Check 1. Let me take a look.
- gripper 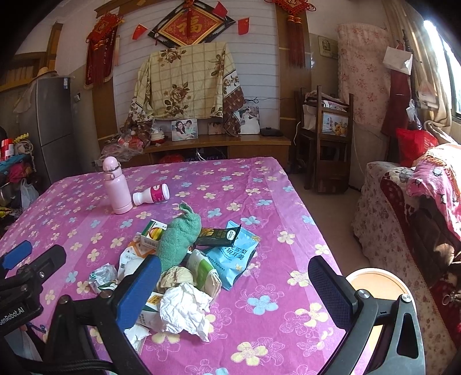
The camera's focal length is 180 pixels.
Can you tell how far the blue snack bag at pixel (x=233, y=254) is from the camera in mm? 296 millimeters.
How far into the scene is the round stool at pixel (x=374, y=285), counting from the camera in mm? 335 millimeters.
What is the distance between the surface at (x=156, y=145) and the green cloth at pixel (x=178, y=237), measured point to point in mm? 1421 millimeters.
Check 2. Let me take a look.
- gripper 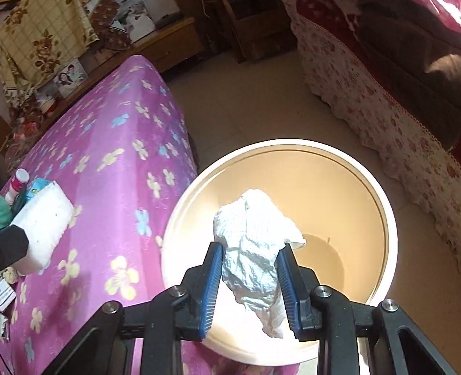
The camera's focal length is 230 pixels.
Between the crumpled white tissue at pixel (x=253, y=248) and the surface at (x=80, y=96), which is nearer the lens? The crumpled white tissue at pixel (x=253, y=248).
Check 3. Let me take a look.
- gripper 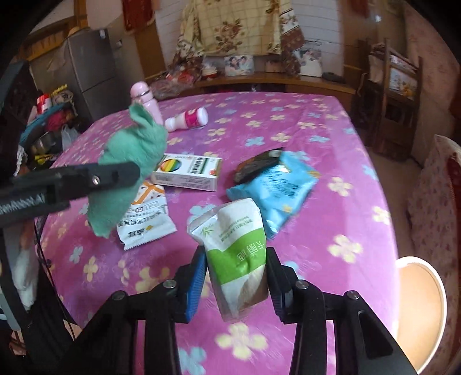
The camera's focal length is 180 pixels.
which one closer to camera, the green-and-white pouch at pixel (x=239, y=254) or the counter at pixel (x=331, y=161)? The green-and-white pouch.
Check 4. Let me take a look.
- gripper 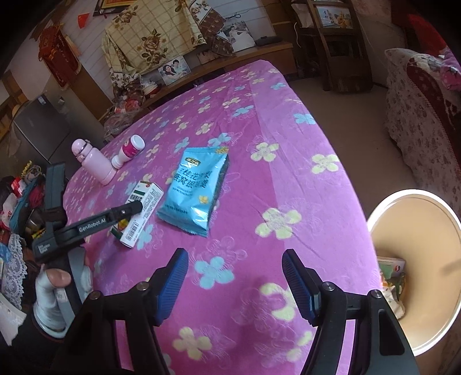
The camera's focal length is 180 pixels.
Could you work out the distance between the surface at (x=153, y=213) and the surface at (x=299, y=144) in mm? 236 millimeters.
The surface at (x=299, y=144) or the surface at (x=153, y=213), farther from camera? The surface at (x=153, y=213).
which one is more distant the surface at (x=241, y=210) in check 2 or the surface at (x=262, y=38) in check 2 The surface at (x=262, y=38) in check 2.
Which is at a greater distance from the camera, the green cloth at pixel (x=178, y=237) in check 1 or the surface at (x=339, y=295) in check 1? The green cloth at pixel (x=178, y=237) in check 1.
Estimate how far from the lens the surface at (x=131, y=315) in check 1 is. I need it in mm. 63 millimeters.
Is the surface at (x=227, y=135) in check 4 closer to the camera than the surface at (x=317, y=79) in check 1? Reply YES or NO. YES.
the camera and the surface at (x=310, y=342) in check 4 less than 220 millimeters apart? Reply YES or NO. YES.
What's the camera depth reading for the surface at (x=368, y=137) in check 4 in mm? 665 millimeters.
